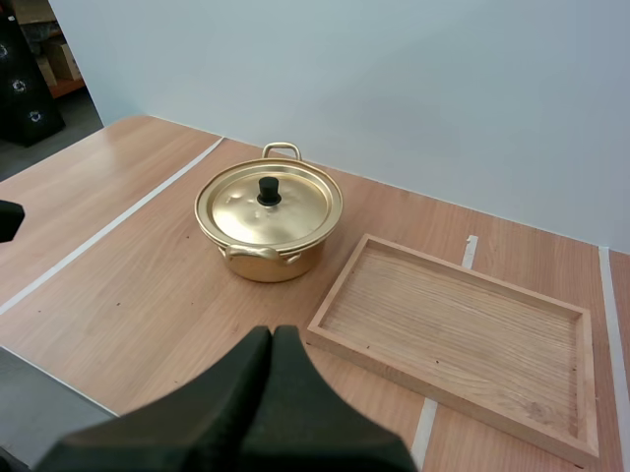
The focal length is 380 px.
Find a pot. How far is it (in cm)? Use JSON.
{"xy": [268, 210], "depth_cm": 42.5}
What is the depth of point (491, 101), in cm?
45.8
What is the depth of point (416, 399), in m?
0.35
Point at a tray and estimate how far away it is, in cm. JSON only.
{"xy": [462, 339], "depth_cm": 39.1}
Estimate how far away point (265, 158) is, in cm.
49.7
